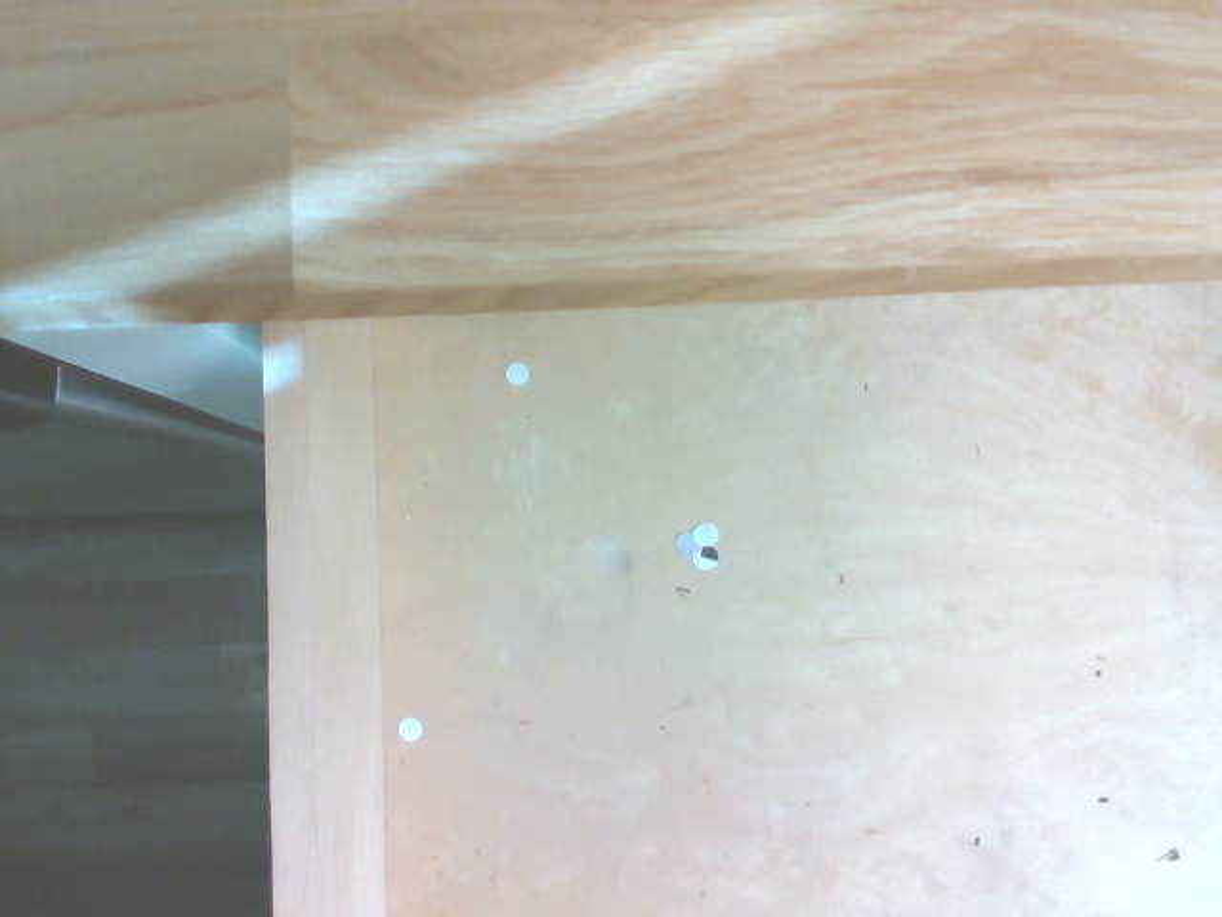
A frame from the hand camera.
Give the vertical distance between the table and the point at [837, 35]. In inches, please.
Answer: 7.7 in
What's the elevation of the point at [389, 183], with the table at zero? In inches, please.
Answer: 7.6 in
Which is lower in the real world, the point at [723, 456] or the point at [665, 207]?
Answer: the point at [723, 456]
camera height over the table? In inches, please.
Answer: 16.0 in
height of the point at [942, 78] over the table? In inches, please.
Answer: 7.7 in
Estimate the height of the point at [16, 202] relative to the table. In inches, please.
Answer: 7.6 in
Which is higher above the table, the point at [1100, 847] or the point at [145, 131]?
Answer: the point at [145, 131]
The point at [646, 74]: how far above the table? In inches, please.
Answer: 7.6 in
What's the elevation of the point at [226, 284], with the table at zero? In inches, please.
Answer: 7.6 in
